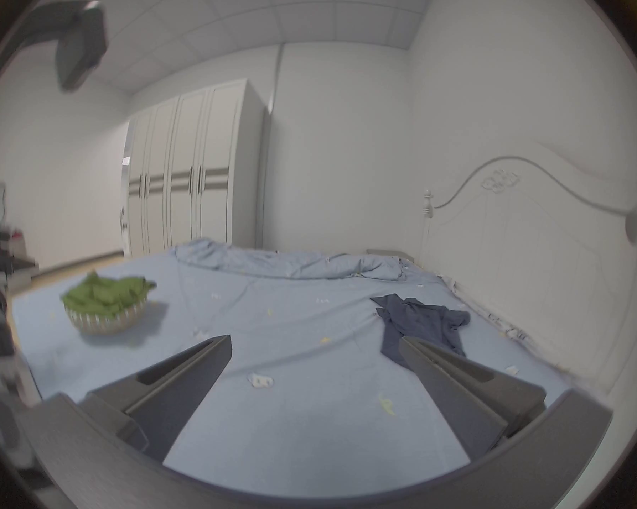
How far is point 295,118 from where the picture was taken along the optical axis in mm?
1677

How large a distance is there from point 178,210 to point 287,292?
4.980ft

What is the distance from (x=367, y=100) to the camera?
157.3 centimetres

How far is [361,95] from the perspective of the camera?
1.564 metres

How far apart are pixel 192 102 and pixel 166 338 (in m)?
2.066

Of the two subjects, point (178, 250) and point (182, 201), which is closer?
point (178, 250)

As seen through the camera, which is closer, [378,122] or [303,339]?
[303,339]

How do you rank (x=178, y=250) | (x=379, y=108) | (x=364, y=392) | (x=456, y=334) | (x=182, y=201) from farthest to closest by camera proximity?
1. (x=379, y=108)
2. (x=182, y=201)
3. (x=178, y=250)
4. (x=456, y=334)
5. (x=364, y=392)

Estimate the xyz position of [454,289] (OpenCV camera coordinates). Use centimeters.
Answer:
(68.7, 18.1, 80.6)

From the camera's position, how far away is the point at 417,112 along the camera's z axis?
1416 mm

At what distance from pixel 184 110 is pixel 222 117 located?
52.7cm

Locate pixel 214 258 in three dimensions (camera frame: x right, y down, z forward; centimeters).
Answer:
(-61.0, 2.4, 99.3)

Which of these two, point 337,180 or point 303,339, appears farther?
point 337,180

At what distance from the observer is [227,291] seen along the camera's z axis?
679mm

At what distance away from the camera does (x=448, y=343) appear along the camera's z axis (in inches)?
15.94

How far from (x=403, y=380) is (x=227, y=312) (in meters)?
0.521

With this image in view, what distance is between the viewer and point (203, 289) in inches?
26.18

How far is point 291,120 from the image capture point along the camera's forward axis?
168.3 cm

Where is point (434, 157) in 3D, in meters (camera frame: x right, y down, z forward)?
(0.876, -0.723, 1.150)

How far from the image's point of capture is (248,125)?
1402mm

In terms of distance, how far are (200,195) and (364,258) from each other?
1468 mm

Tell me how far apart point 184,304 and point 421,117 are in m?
2.174

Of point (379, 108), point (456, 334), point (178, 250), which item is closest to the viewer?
point (456, 334)
